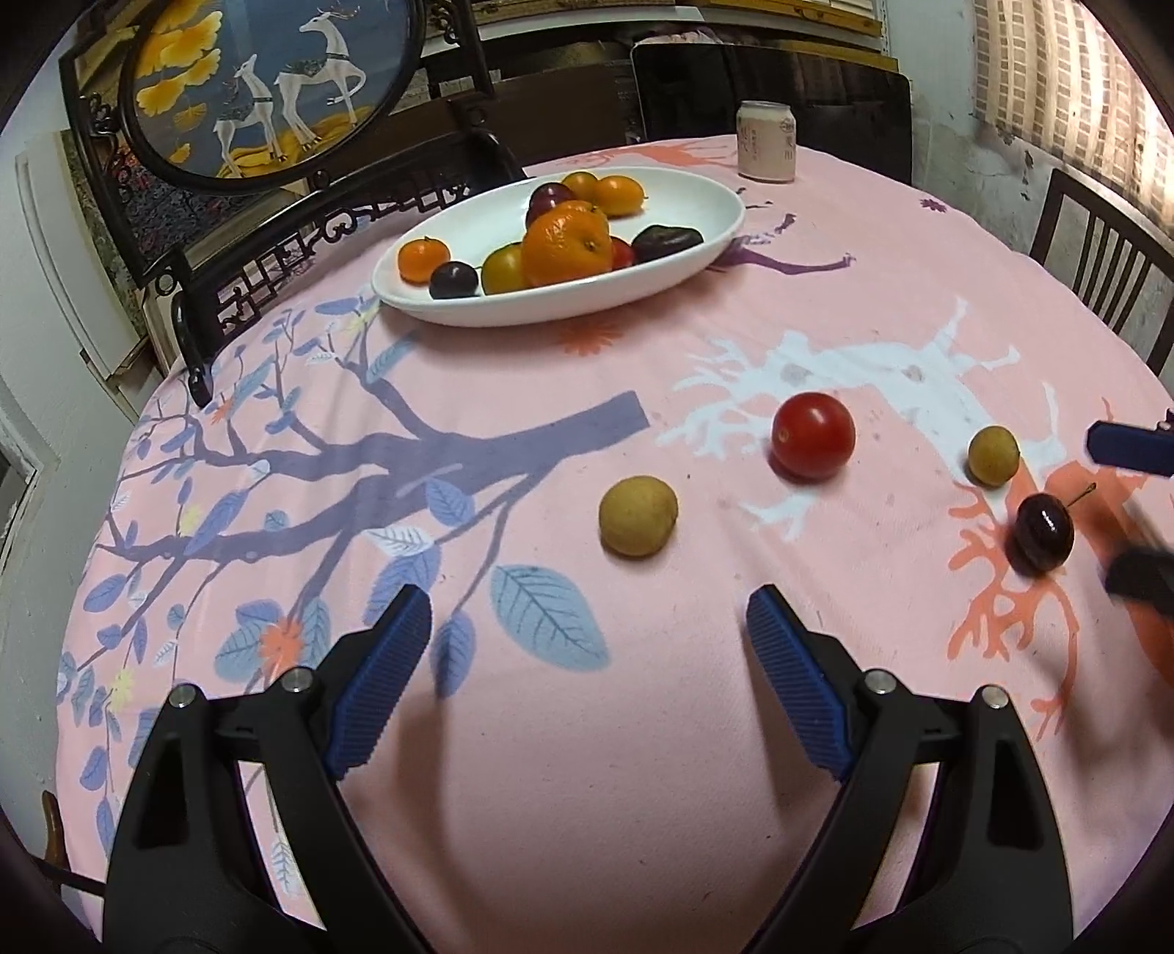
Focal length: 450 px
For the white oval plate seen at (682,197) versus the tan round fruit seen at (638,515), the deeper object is the white oval plate.
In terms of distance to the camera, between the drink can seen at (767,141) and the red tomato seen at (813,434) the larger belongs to the drink can.
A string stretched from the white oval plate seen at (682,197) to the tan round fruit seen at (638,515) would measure 29 cm.
